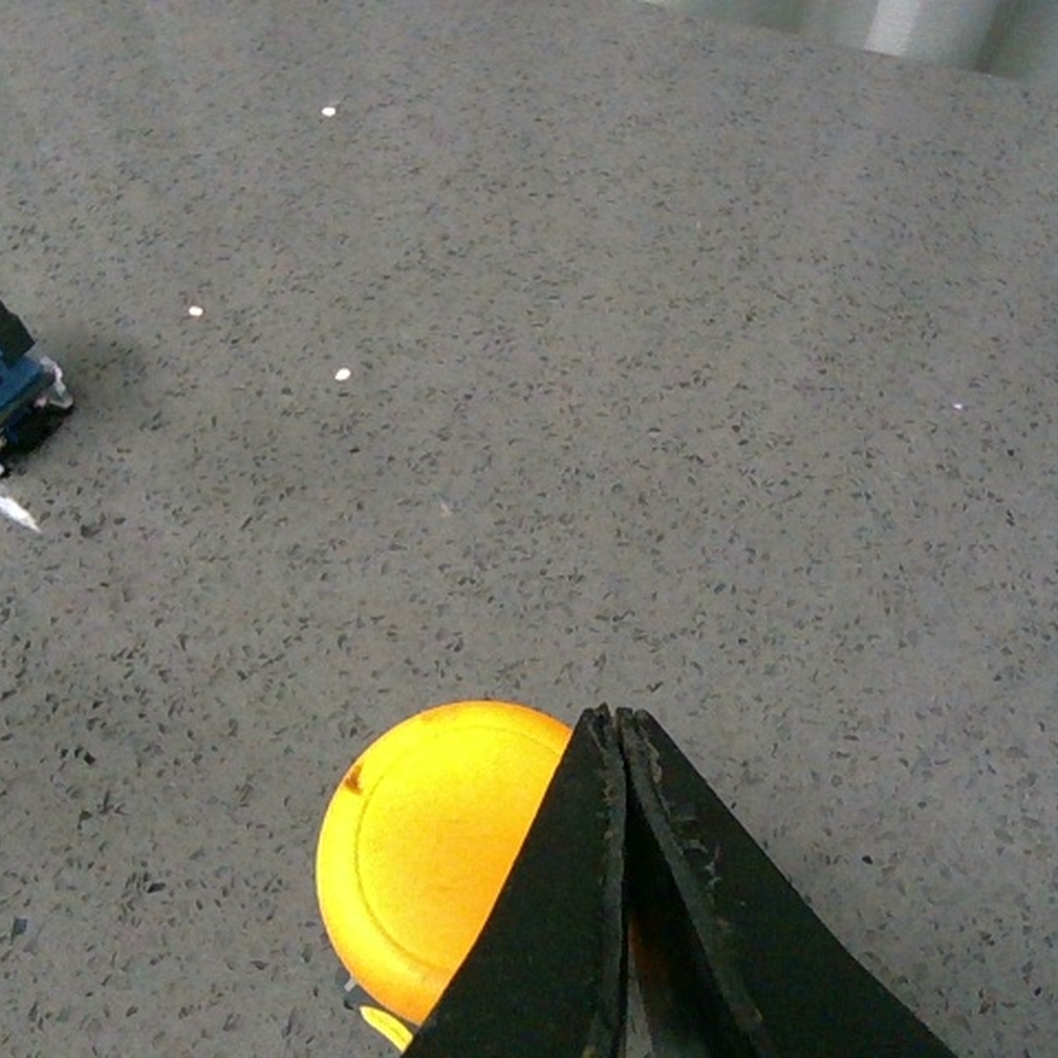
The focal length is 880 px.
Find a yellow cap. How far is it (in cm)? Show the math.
Location: (430, 814)
Opposite edges: (353, 977), (483, 702)
Size in the image = √((483 − 353)² + (977 − 702)²) = 304 px
True size ≈ 3.4 cm
Distance from the camera = focal length × true size / size in the image = 880 × 3.4 / 304 = 9.8 cm
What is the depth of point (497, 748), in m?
0.107
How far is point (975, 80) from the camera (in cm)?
34.4
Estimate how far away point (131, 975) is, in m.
0.164
